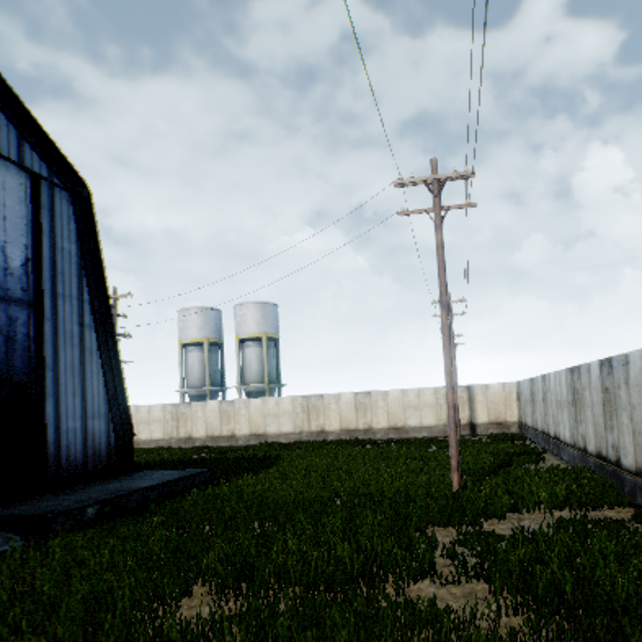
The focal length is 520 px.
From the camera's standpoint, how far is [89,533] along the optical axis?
11.9 meters

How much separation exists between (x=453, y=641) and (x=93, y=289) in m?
19.1

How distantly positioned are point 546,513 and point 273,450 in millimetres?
23049

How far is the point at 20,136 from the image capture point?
18.6 meters

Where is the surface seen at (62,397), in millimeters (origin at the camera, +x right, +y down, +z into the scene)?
(-8835, 2765, 18702)

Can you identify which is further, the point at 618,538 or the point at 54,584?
the point at 54,584

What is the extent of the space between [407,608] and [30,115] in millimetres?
19221

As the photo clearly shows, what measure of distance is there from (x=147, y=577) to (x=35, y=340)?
38.1 feet

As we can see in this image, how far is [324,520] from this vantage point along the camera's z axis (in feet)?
38.3

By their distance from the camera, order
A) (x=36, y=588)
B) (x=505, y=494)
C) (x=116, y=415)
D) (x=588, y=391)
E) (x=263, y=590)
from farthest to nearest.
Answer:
1. (x=116, y=415)
2. (x=588, y=391)
3. (x=505, y=494)
4. (x=36, y=588)
5. (x=263, y=590)

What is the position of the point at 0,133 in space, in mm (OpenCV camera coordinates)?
(-9845, -5692, 17850)

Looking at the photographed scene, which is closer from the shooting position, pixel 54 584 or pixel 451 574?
pixel 451 574

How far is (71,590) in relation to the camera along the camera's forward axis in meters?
8.50

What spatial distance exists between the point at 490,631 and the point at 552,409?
18275 mm

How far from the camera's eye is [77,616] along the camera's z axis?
23.8ft

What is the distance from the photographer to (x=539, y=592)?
6.57 meters

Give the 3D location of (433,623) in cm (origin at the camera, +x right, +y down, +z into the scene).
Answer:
(143, 383, 615)

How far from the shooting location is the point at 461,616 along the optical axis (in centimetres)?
658

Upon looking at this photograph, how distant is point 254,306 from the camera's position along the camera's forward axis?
48707mm

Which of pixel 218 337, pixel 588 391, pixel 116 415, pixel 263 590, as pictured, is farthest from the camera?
pixel 218 337

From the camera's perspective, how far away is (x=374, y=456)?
23.0 meters

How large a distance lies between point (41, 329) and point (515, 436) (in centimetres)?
2480

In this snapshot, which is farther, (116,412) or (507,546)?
(116,412)
